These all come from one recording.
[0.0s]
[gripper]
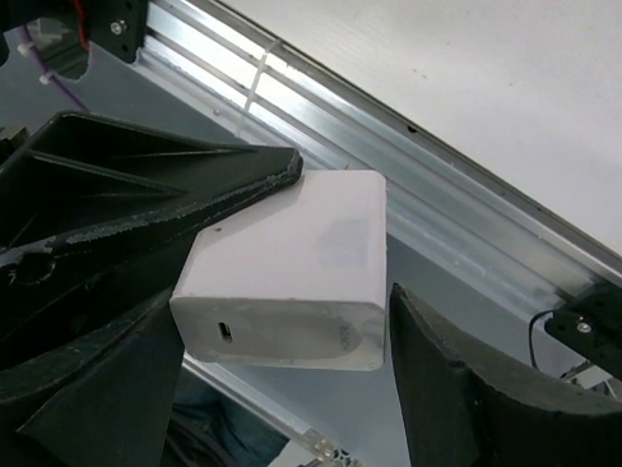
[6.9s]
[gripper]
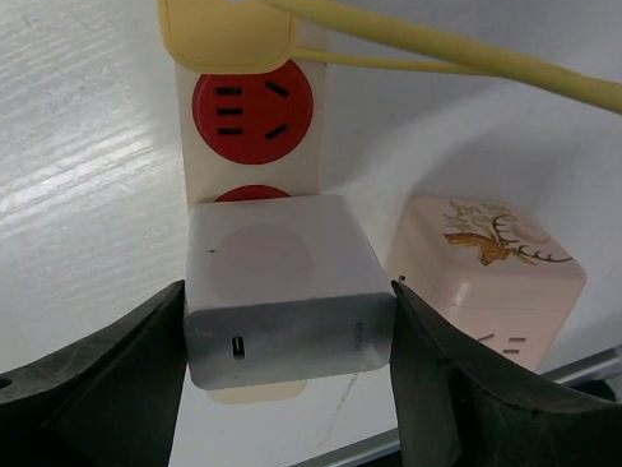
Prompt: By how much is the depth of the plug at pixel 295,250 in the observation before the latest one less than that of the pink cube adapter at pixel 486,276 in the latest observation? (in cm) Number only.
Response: 3.8

